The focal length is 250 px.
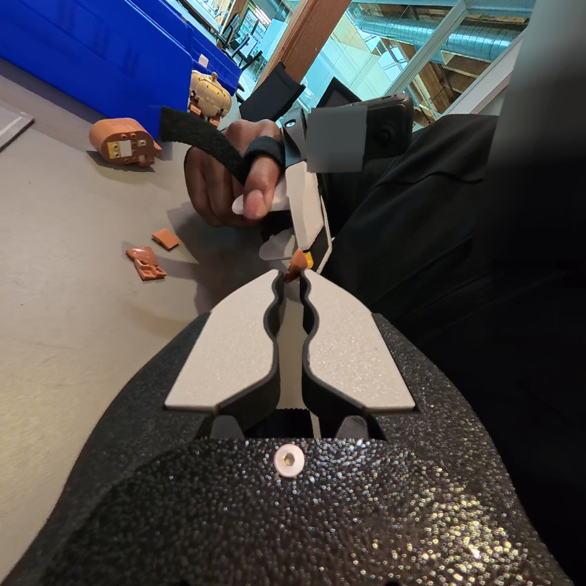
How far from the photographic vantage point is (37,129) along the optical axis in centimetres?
19.4

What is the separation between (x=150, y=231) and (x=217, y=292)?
0.243 feet

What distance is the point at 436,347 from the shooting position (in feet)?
0.762

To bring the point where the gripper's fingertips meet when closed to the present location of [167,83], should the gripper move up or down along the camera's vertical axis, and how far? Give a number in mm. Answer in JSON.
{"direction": "up", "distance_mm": 203}

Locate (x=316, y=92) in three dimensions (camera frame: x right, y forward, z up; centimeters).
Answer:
(36.4, 388.4, 316.5)

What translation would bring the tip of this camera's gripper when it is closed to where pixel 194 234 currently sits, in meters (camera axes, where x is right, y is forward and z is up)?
(-0.096, 0.099, 0.047)

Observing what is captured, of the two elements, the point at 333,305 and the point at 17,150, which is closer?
the point at 333,305

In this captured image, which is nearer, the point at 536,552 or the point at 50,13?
the point at 536,552

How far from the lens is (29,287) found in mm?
127

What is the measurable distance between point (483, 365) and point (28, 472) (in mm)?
285

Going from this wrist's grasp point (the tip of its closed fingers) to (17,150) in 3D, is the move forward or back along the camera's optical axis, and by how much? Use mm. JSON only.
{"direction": "forward", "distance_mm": 29}

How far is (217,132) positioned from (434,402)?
0.583ft

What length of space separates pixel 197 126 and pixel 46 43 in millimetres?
209

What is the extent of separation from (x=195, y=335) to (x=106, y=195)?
18.9 centimetres

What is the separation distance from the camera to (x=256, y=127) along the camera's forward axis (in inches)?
7.56

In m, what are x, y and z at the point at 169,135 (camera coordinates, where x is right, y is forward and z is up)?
(-0.072, 0.143, 0.091)

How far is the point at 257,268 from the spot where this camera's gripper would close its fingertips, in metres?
0.142

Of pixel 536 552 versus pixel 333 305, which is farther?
pixel 333 305

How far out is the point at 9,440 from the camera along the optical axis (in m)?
0.093

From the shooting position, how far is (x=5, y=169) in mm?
157

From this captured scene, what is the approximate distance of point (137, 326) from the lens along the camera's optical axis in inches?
5.94

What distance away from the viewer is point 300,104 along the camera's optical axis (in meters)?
3.781

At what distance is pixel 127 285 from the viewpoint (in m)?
0.163

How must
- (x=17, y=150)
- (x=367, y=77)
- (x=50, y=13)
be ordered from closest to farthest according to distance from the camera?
(x=17, y=150), (x=50, y=13), (x=367, y=77)

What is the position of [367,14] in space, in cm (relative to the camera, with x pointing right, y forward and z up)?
(120.1, 397.4, 449.6)

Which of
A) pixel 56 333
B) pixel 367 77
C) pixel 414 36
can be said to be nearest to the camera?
pixel 56 333
